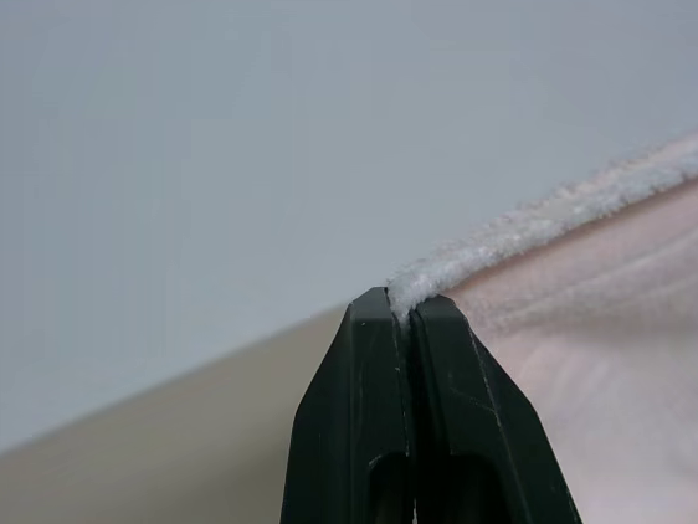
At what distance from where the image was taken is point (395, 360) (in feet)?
0.228

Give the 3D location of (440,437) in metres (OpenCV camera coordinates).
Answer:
(0.011, 0.022, 0.060)

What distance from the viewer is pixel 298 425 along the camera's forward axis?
0.063m

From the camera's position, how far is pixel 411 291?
0.089m

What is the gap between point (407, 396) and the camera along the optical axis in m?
0.071

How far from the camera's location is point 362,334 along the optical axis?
0.244ft

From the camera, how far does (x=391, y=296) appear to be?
0.301 ft

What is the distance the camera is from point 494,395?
0.066 m

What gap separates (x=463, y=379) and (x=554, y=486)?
1.7cm

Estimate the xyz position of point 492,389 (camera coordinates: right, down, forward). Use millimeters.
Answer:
(20, 17, 67)

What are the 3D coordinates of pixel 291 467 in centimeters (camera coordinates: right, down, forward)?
(-0.7, 2.5, 5.9)

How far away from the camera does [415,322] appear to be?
0.260 ft

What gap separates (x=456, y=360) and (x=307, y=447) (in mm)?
24

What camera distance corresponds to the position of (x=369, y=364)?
69 millimetres
